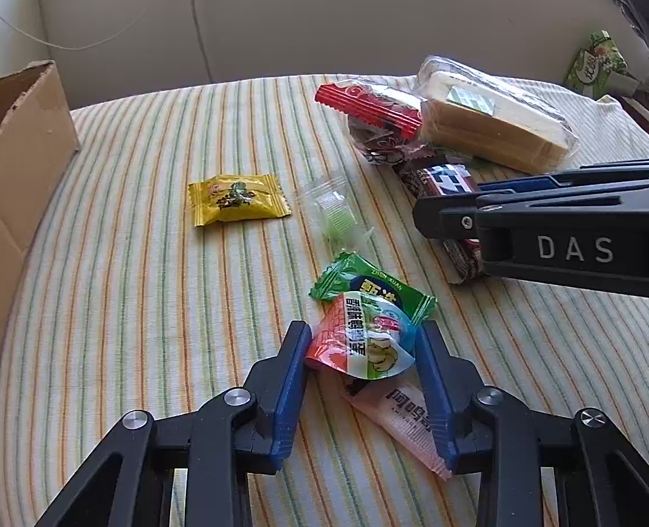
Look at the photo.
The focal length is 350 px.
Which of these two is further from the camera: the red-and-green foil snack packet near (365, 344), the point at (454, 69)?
point at (454, 69)

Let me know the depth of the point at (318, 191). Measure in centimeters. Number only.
17.6

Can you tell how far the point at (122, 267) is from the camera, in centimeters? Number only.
14.0

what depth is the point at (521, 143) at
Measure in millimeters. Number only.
181

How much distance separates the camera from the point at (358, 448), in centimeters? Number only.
10.7

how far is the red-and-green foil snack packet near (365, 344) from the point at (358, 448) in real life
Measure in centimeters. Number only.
3.7

